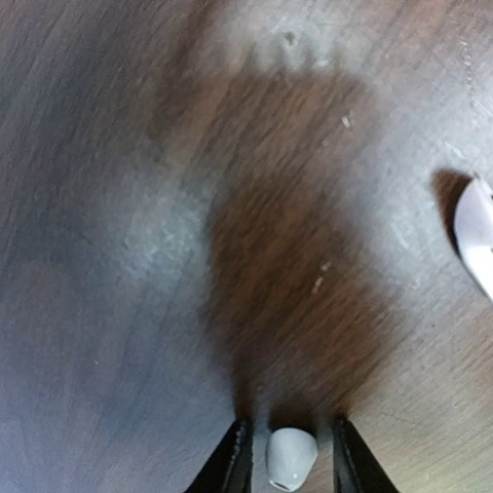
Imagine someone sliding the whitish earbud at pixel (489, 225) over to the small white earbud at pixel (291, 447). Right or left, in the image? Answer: Left
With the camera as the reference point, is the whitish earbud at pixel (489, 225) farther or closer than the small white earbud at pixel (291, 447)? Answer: Closer
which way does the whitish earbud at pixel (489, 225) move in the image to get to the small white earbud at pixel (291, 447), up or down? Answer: Down
